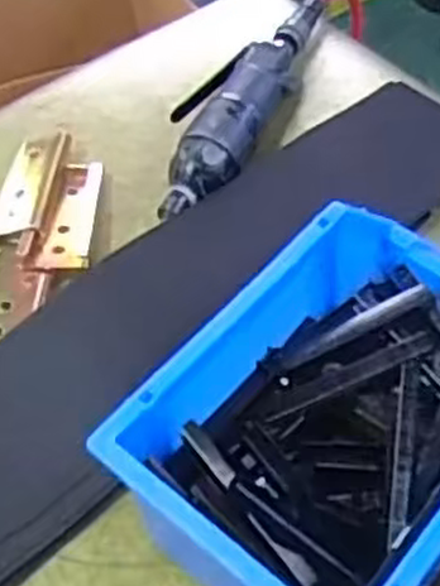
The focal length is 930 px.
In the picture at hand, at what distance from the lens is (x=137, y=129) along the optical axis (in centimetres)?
71.3

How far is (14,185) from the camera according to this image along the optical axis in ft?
2.19

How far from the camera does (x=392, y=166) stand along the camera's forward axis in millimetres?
664

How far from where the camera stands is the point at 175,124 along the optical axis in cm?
69.2

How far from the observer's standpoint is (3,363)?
58.3 cm

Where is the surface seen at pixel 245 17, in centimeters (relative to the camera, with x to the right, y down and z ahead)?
(2.2, -23.9, 78.8)

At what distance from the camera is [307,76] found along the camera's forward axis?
0.74 meters

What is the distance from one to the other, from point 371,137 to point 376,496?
0.30 metres

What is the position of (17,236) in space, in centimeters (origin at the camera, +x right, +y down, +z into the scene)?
(-13.7, -3.9, 63.9)

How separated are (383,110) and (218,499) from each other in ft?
1.19

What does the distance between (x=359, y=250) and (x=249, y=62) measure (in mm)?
217

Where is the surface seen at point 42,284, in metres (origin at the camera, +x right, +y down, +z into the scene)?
(-0.117, -0.007, 0.629)

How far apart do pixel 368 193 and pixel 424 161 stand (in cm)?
5.2

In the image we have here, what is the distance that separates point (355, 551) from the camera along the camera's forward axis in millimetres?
450

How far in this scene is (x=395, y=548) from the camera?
44.6 cm

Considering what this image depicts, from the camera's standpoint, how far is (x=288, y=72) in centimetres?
71.3

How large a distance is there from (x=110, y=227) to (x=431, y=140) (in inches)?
9.59
